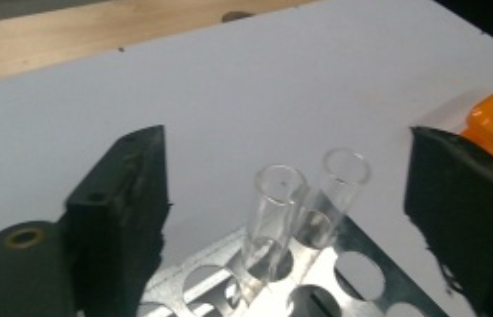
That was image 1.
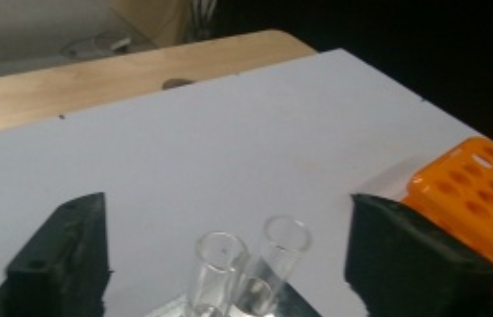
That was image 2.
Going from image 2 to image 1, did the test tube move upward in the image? yes
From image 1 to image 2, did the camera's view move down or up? up
